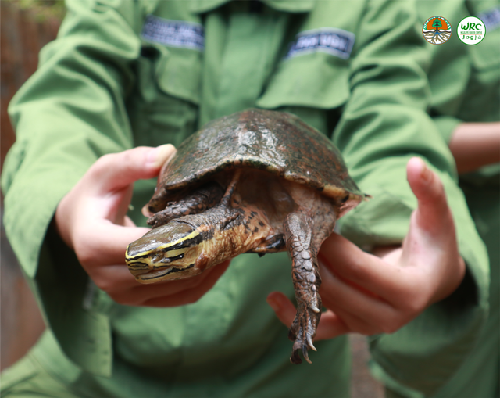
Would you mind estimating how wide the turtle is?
15.8 cm
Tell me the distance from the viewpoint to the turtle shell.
39.8 cm
